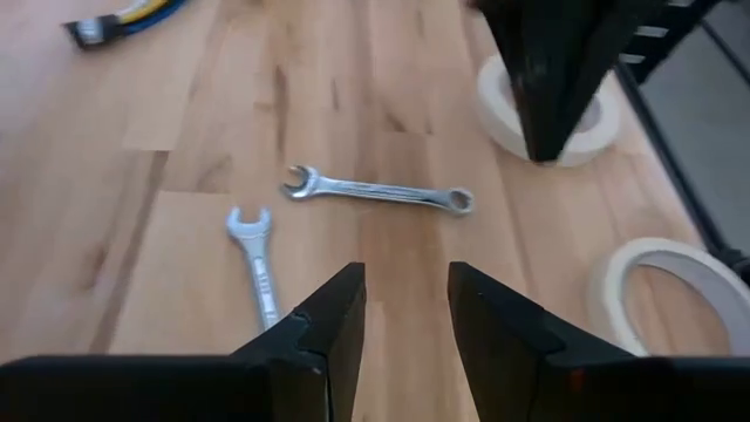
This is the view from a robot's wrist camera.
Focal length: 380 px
Could you estimate how far the small silver wrench at 454,199 is from the fingertips of the gripper (cm)? A rough figure will do. Format: JSON
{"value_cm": 15}
Relative to the hand, does the tape roll at 598,129 fall on the left or right? Format: JSON
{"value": "right"}
Determine the axial distance between the fingertips and the tape roll at 598,129. (in cm) A rough figure will do. Format: JSON
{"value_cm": 19}
